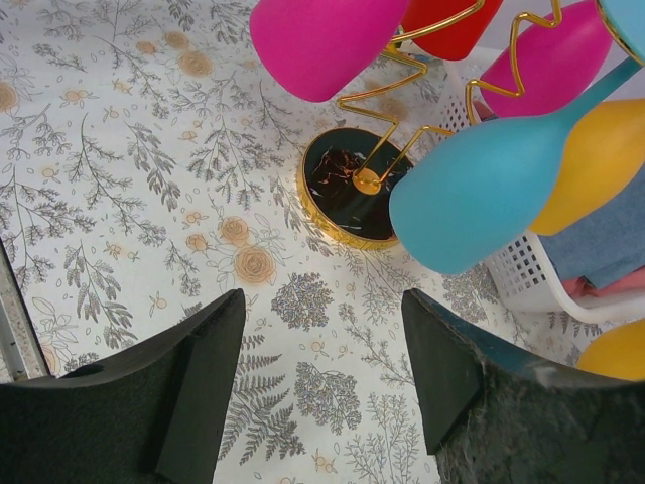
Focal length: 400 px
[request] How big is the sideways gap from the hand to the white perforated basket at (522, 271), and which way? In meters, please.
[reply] About 0.205m right.
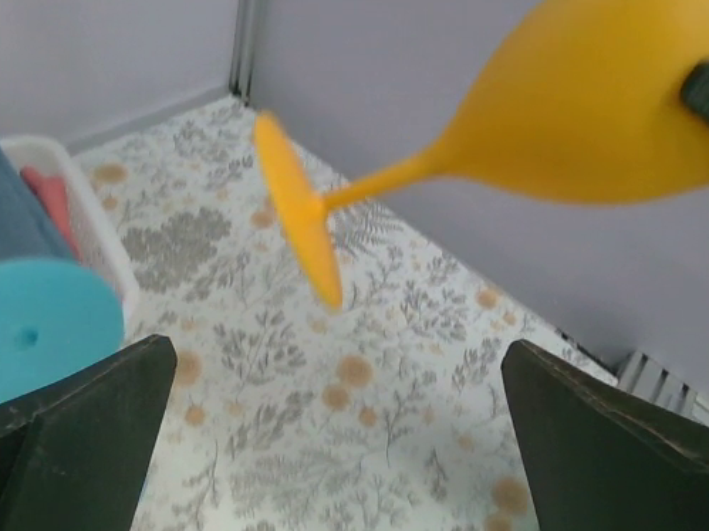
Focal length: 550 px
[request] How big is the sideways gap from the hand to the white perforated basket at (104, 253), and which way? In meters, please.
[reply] About 0.215m left.
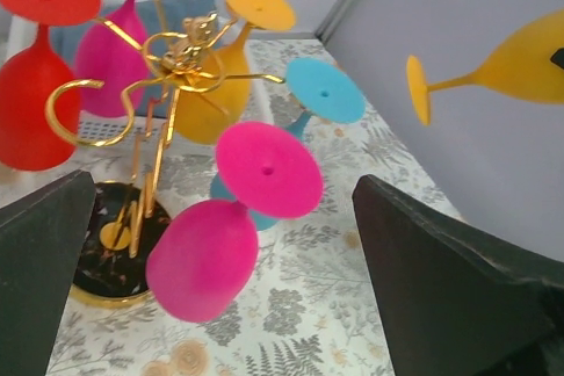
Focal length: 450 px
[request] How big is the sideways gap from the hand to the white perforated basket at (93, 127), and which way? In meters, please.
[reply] About 0.165m left.
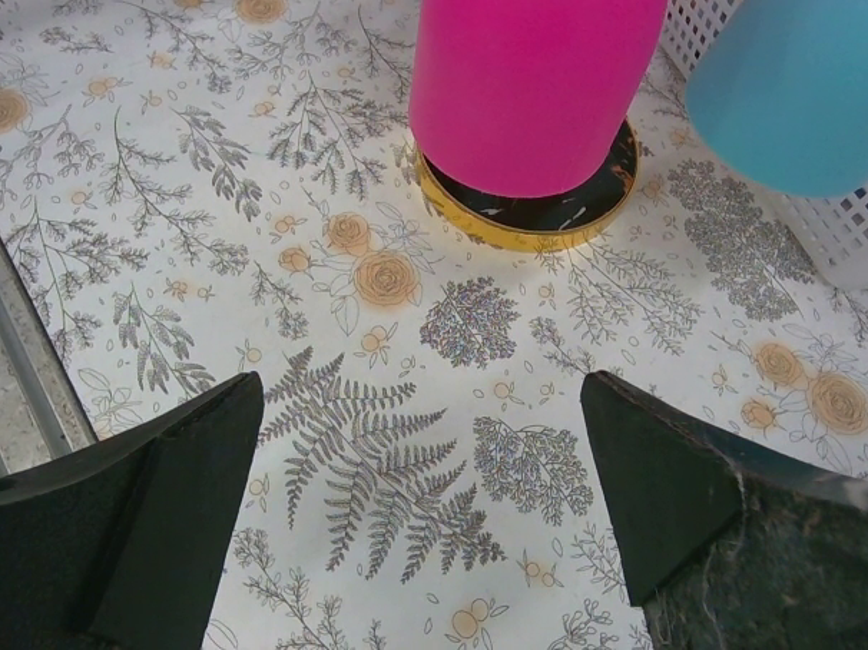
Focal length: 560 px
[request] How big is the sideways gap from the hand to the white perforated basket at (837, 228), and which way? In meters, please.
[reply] About 0.252m right.
